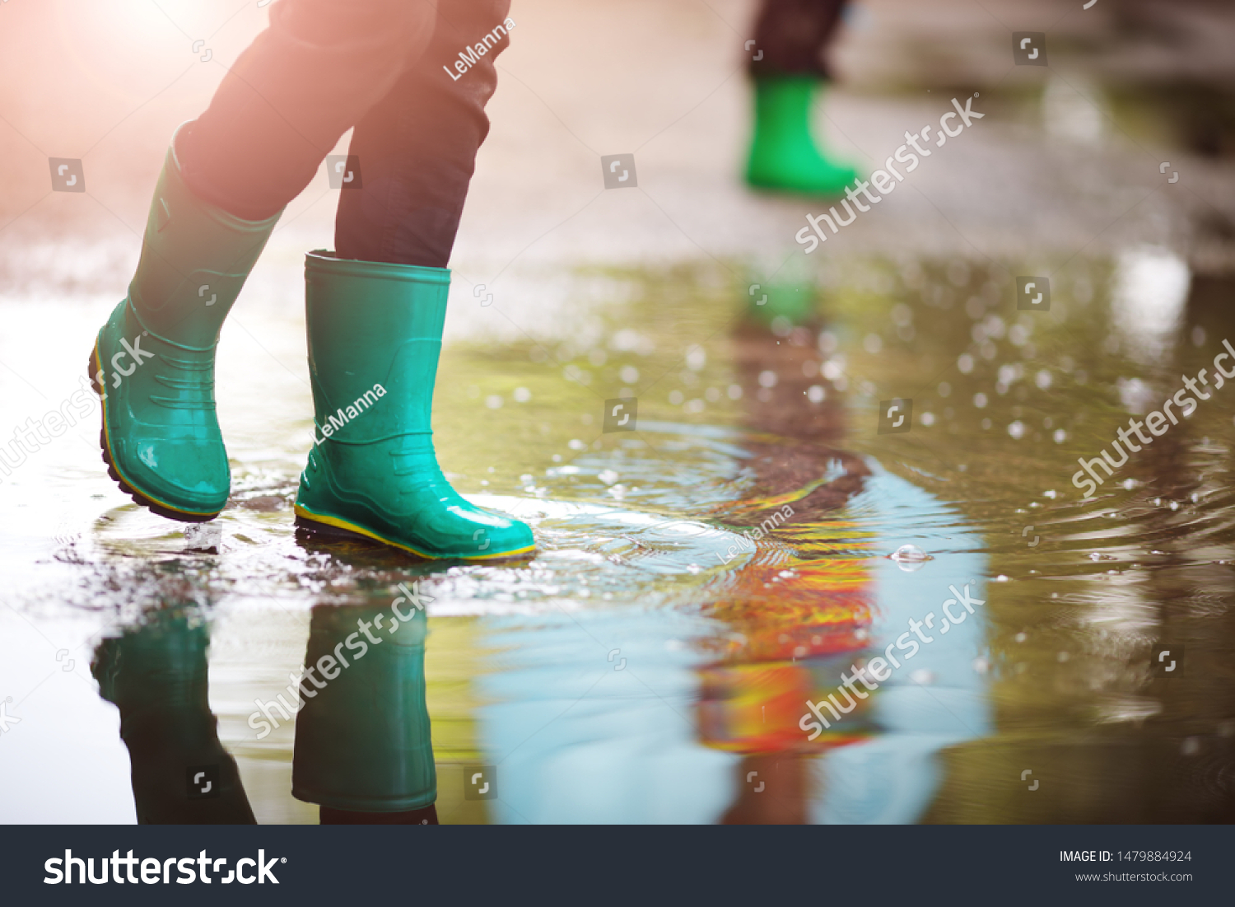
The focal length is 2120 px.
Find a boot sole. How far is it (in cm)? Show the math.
Position in the image: (370, 535)
Endpoints: (298, 521), (533, 550)
Size in pixels = √((533 − 298)² + (550 − 521)²) = 237 px
True size ≈ 16.0 cm
Distance from the camera = focal length × true size ÷ size in pixels = 2120 × 16.0 ÷ 237 = 143.1 cm
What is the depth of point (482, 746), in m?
1.120
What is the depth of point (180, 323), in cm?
137.5
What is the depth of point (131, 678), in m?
1.168
